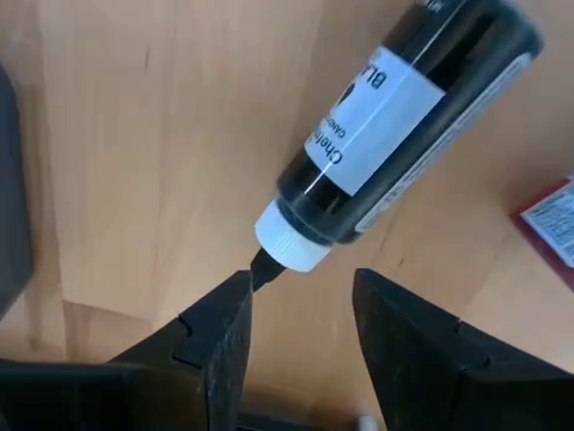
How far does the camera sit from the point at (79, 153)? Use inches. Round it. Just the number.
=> 6
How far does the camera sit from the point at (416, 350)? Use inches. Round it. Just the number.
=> 3
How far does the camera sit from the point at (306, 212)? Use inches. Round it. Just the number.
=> 5
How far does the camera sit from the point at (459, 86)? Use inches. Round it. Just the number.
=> 4
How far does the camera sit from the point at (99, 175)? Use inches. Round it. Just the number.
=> 6
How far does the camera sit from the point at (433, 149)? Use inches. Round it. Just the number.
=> 4
